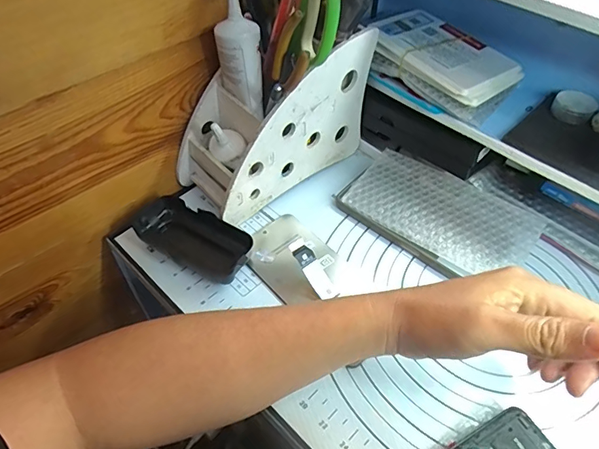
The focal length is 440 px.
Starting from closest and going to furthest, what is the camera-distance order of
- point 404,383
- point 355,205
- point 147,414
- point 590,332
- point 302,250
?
point 590,332 < point 147,414 < point 404,383 < point 302,250 < point 355,205

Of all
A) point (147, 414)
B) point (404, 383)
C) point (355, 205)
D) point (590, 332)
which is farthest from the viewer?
point (355, 205)

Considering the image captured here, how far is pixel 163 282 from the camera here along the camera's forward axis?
1.273ft

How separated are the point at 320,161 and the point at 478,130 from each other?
0.156m

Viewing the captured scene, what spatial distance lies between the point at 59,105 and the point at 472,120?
0.334 m

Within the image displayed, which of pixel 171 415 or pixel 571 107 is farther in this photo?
pixel 571 107

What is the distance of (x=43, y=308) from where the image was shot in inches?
16.45

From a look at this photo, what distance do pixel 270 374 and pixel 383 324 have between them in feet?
0.271

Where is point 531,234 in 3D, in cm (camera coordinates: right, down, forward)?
(21.1, 0.9, 40.0)

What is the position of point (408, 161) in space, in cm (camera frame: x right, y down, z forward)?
(11.4, -6.6, 46.2)

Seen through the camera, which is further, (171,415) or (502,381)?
(502,381)

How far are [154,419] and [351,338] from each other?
0.454 feet

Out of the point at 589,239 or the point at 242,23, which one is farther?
the point at 589,239

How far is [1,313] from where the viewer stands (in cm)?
38.8

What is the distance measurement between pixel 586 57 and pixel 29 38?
0.438 metres

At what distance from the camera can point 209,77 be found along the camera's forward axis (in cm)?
40.3

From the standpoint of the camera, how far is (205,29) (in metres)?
0.373

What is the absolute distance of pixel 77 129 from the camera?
344mm

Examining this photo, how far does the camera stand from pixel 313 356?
0.961ft

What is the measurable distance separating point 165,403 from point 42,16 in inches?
10.11

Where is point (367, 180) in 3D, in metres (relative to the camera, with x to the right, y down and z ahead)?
(0.070, -0.045, 0.452)

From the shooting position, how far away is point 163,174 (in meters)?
0.431

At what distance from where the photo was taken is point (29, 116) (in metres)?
0.312
